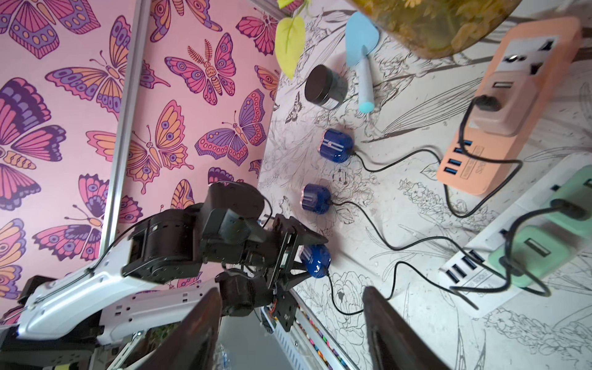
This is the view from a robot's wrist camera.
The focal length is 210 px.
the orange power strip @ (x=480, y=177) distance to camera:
21.1 centimetres
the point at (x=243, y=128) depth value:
75.5 centimetres
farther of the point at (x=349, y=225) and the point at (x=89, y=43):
the point at (x=89, y=43)
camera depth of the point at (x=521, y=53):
19.9 centimetres
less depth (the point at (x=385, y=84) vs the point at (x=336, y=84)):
the point at (x=385, y=84)
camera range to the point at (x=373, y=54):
38.4 centimetres
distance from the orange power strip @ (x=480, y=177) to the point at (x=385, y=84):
21.2 centimetres
